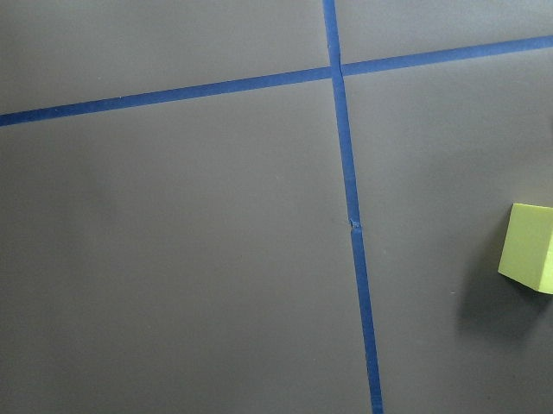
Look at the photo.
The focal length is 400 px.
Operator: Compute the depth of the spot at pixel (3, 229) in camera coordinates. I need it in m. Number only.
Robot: 0.363
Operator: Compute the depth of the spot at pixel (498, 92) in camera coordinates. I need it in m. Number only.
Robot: 0.341
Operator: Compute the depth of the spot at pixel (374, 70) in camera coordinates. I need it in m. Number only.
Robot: 0.343
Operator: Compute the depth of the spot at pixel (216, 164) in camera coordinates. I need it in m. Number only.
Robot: 0.353
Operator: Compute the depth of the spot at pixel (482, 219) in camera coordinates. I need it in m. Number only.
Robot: 0.349
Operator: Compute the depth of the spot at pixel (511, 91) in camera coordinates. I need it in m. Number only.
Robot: 0.341
